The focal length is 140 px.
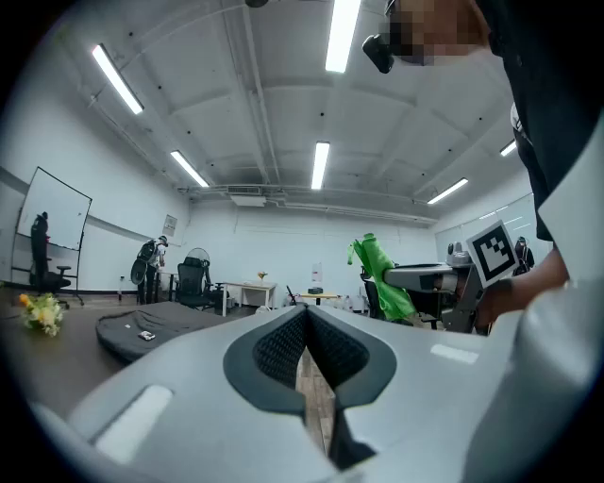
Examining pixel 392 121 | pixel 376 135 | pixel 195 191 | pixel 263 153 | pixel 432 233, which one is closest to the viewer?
pixel 392 121

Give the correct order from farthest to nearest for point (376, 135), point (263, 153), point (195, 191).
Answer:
point (195, 191), point (263, 153), point (376, 135)

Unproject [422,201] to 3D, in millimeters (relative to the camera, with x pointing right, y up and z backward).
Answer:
(3074, 919, -2999)

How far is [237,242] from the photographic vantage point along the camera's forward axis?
3.683 m

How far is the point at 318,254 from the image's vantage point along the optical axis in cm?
362.5

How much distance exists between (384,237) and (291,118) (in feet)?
12.089

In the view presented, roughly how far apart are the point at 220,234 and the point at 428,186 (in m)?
6.038

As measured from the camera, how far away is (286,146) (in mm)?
2556

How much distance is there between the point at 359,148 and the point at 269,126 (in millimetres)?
1774

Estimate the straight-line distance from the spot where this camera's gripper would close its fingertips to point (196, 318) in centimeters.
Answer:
95.3

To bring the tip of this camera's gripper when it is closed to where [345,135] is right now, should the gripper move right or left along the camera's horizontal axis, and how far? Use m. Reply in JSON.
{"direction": "right", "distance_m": 0.778}

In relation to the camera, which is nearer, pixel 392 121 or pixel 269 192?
pixel 392 121

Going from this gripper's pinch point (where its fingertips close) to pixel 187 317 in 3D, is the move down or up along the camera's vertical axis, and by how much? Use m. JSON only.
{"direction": "down", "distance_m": 0.421}

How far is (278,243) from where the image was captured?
369.0cm

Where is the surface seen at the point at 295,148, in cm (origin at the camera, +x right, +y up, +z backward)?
(-14.5, 178.3, -260.5)

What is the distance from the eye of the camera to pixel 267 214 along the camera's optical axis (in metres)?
3.890

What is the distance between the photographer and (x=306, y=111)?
6.054ft

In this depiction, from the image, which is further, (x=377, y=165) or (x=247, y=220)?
(x=247, y=220)

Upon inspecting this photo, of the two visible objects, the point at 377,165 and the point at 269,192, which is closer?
the point at 377,165

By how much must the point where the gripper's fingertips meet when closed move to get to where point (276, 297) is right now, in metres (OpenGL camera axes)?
(-0.659, -1.466, -3.260)

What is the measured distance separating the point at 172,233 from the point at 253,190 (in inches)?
104.94

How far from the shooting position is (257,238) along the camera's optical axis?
3725 millimetres

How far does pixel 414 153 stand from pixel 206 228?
5.633 meters

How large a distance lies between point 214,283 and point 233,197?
2207mm

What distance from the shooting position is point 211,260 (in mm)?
3531

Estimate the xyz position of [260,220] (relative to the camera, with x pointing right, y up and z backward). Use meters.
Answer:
(-1.168, 0.464, -3.851)

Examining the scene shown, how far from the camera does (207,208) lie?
3883mm
